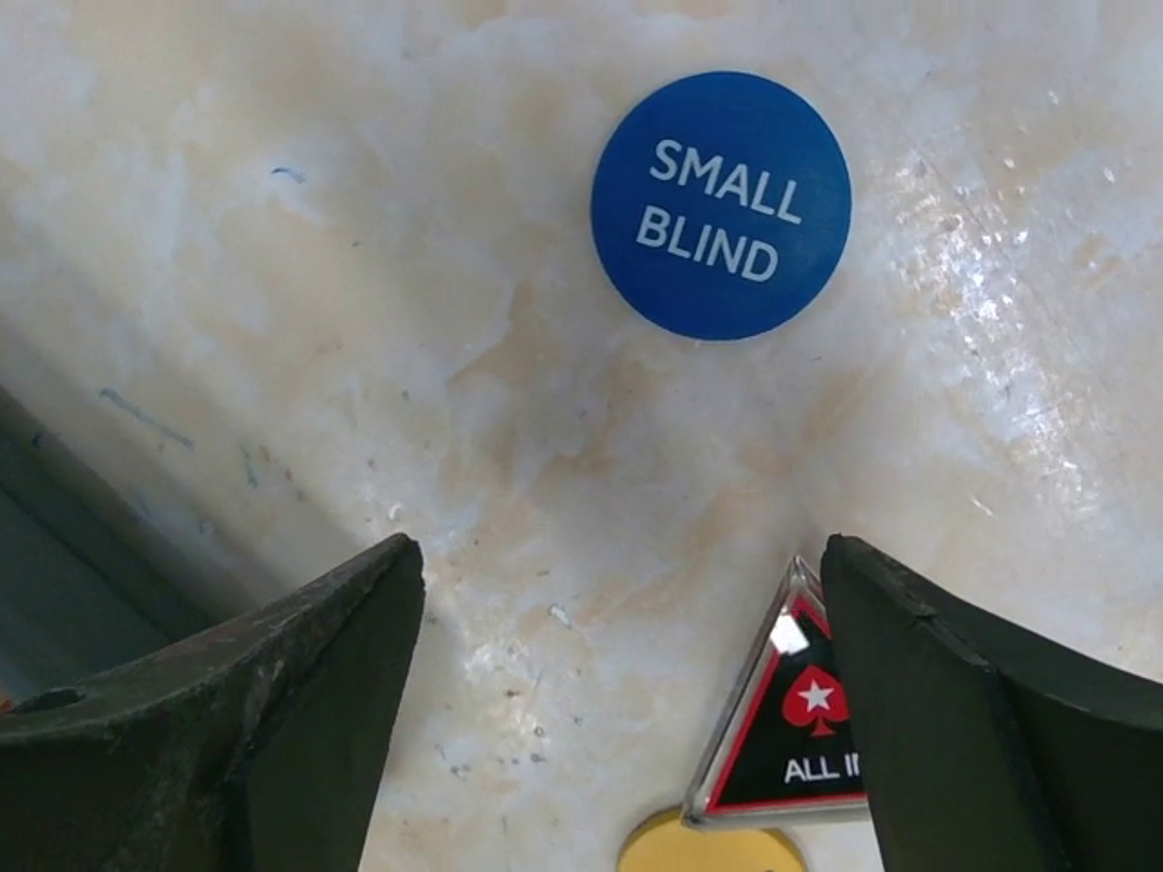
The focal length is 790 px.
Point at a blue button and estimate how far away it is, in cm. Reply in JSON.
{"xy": [718, 209], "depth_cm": 14.7}
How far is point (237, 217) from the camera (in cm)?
16.2
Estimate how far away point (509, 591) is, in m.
0.177
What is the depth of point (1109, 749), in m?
0.061
